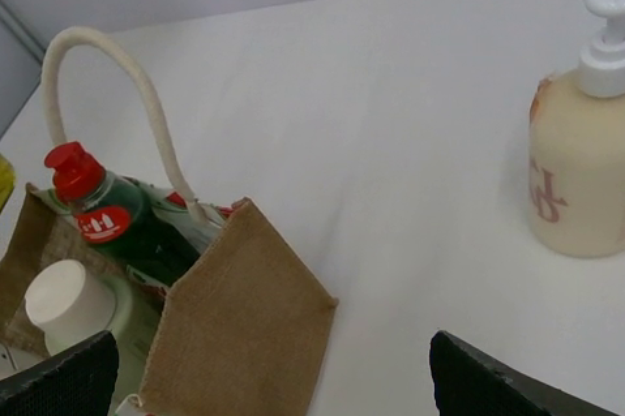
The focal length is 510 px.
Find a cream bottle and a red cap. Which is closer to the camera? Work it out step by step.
Cream bottle: pixel (607, 118), depth ≈ 27.1 cm
Red cap: pixel (77, 176), depth ≈ 31.1 cm
Depths: 27.1 < 31.1
Answer: cream bottle
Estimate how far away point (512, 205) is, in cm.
40.9
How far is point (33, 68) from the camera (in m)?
0.933
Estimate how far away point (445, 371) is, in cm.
13.4
